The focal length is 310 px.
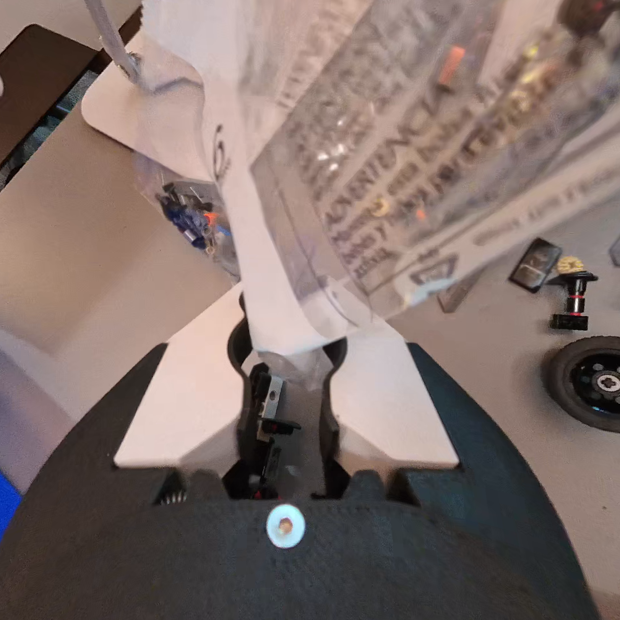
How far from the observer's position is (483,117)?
4.6 cm

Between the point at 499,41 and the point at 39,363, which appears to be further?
the point at 39,363

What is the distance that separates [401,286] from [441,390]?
0.118ft

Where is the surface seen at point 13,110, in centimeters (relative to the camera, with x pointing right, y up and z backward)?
(-26.0, 17.3, -25.2)

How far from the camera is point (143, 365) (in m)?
0.08

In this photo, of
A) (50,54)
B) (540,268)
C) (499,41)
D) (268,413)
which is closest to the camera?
(499,41)

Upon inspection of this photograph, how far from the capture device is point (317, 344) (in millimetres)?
79

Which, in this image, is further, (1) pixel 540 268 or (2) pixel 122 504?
(1) pixel 540 268

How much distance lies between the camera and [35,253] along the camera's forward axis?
21.6 cm

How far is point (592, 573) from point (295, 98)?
0.773 feet

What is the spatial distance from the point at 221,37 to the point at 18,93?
31.5 centimetres

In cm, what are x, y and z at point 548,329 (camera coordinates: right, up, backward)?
(13.4, -1.2, -18.5)

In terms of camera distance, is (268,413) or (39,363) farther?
(39,363)

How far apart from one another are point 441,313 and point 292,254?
0.478 feet

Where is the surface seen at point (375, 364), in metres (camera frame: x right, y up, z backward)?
(0.018, -0.015, -0.087)

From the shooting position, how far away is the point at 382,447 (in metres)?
0.07

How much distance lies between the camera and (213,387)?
3.02 inches

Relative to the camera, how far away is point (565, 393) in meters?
0.16

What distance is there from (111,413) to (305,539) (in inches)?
2.02

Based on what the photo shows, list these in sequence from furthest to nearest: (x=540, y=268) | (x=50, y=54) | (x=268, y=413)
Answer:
(x=50, y=54), (x=540, y=268), (x=268, y=413)

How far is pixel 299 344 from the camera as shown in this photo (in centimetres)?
8.0

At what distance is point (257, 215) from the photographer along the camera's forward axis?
0.08 metres

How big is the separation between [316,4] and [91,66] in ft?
1.06
